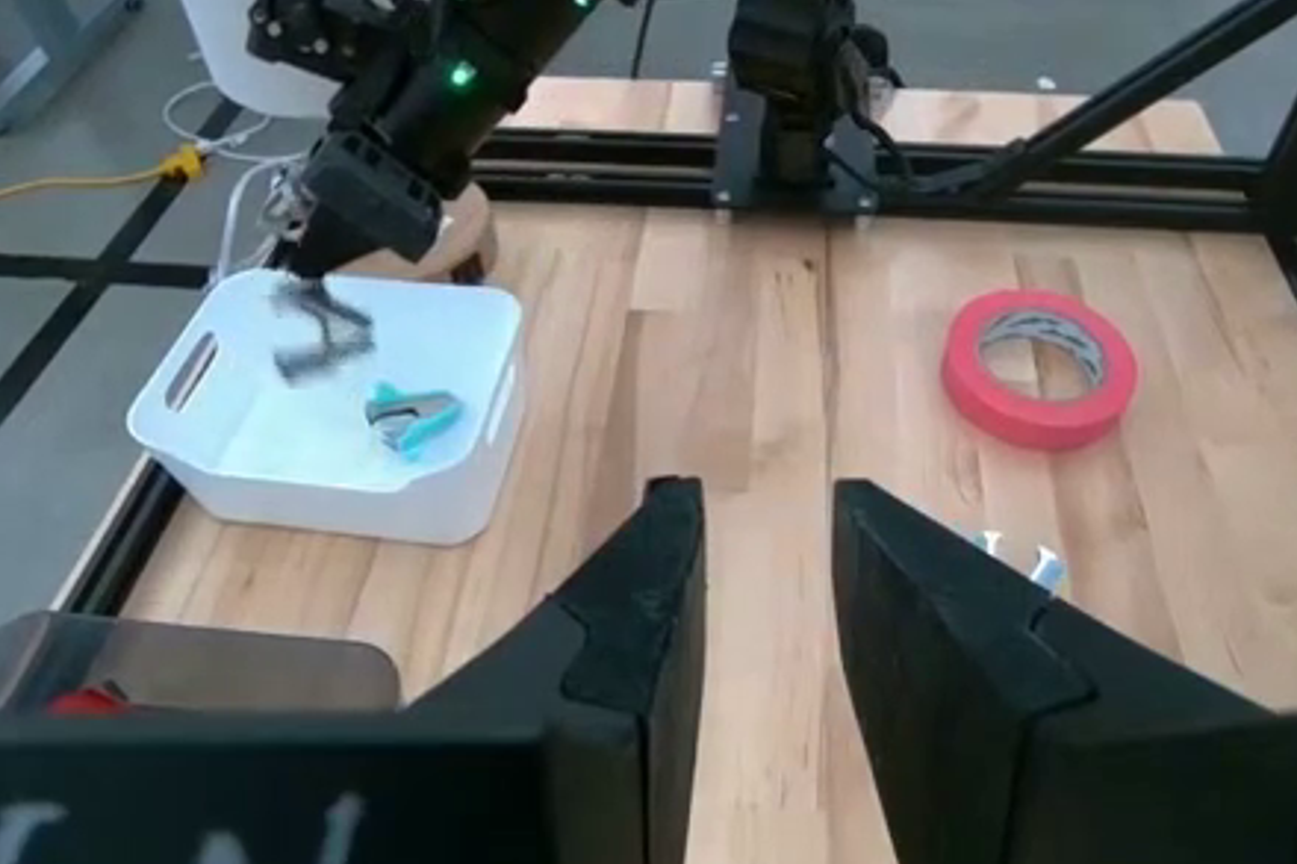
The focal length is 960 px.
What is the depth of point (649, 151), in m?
0.786
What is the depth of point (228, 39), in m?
0.527
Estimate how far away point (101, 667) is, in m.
0.447
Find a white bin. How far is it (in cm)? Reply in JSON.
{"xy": [269, 446], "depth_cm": 58.6}
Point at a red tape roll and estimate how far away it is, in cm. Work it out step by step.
Location: (1009, 314)
Endpoints: (950, 339), (1131, 400)
Size in the image = √((1131 - 950)² + (400 - 339)²) = 191 px
True size ≈ 11.5 cm
Depth = focal length × true size / size in the image = 960 × 11.5 / 191 = 57.8 cm
